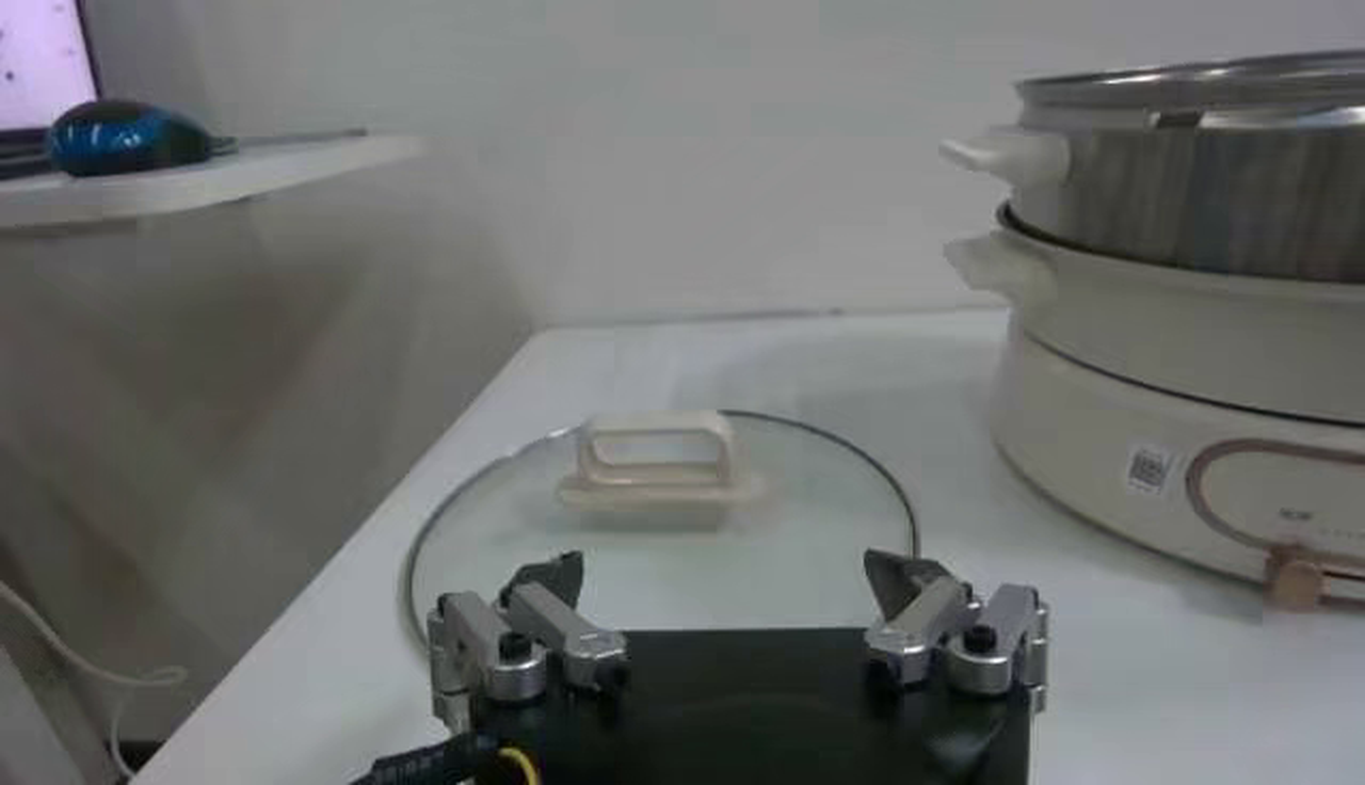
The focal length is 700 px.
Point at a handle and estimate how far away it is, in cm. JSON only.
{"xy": [1016, 154], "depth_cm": 34.1}
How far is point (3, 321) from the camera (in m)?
0.778
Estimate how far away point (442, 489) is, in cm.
46.4
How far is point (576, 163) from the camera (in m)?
0.683
